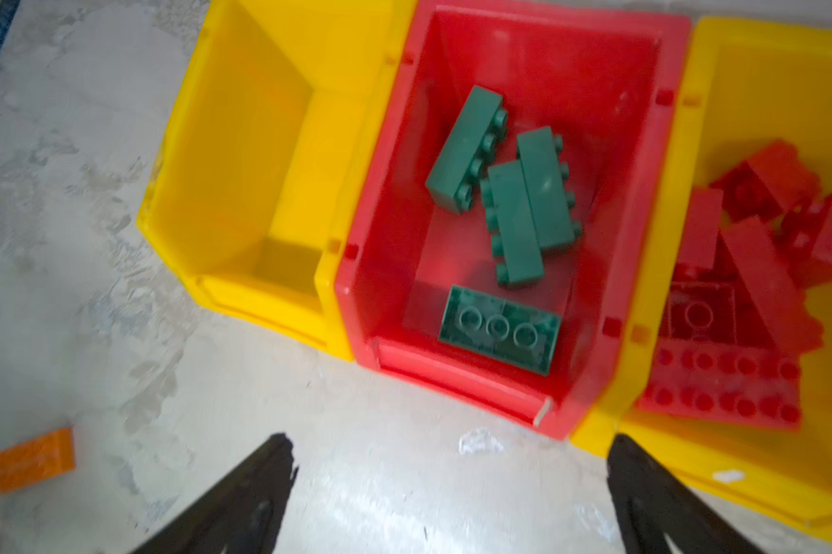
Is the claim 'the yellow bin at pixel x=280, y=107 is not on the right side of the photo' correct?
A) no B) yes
B)
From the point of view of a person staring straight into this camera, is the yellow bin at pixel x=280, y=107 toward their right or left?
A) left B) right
B)
